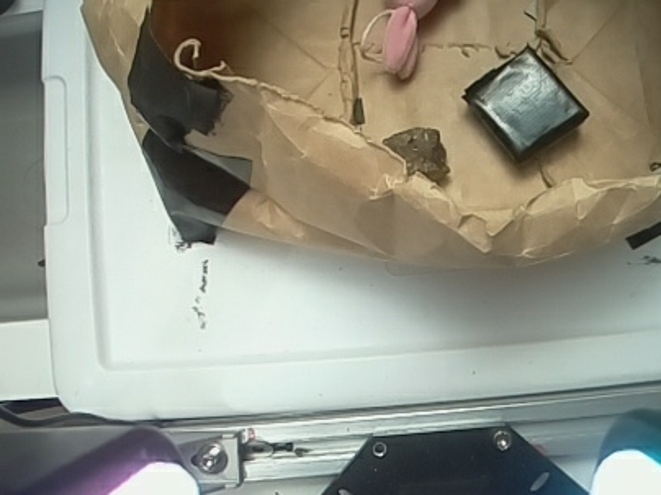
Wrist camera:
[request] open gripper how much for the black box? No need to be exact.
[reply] 4 cm.
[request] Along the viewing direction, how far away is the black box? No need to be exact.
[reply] 26 cm.
